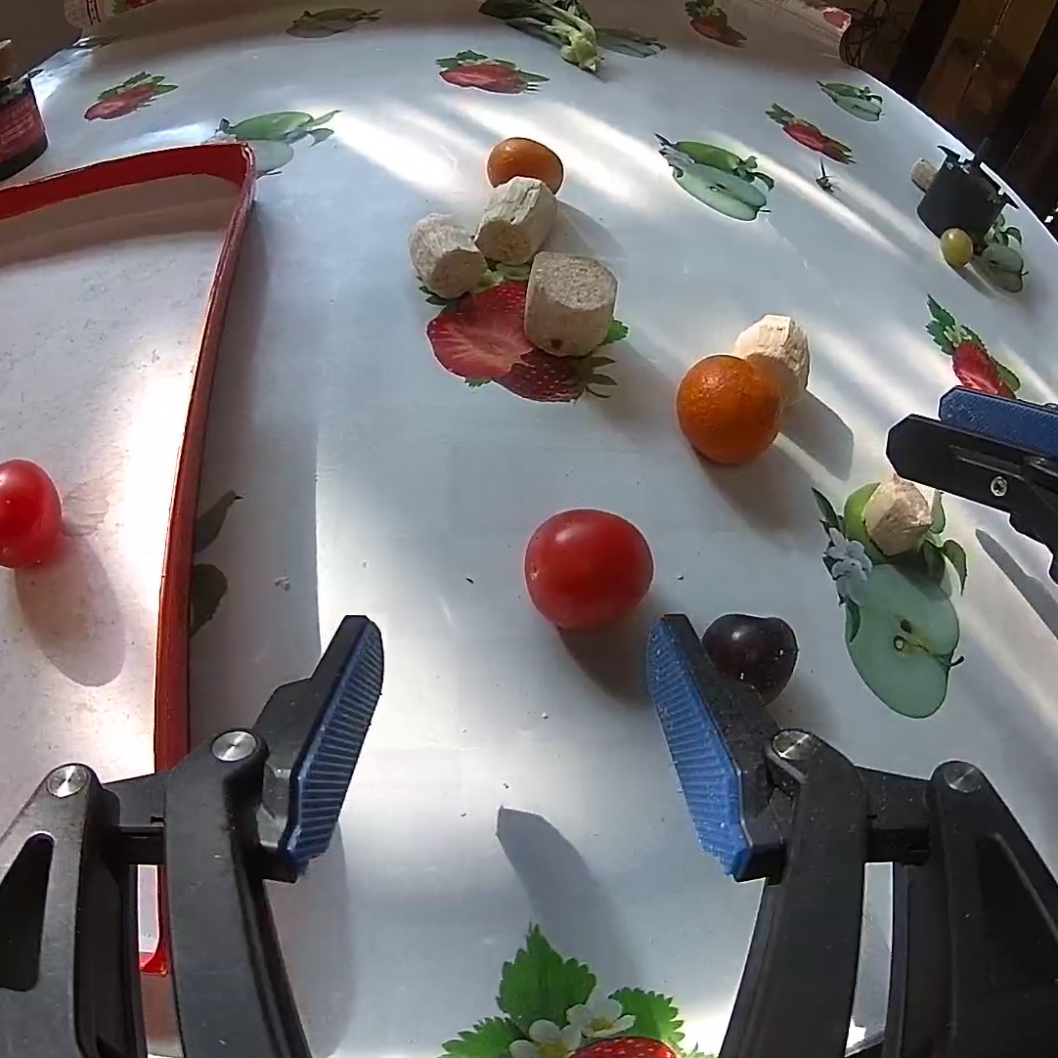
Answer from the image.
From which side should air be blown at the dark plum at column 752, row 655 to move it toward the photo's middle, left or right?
right

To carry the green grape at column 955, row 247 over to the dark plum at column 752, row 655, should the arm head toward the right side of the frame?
no

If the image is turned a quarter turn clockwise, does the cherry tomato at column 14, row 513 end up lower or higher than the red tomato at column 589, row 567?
higher

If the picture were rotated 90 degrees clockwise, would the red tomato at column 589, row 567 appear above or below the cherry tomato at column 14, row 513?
below

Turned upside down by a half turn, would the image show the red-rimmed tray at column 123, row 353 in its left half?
no

